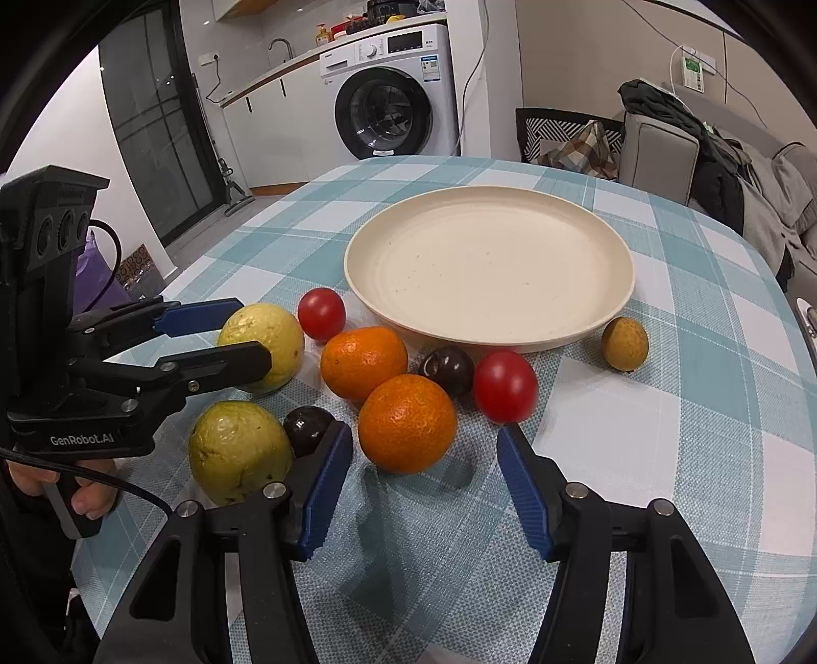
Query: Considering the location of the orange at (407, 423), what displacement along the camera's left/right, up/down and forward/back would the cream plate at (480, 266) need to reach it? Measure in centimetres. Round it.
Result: left by 5 cm, down by 9 cm, back by 11 cm
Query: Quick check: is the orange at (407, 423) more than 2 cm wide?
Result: yep
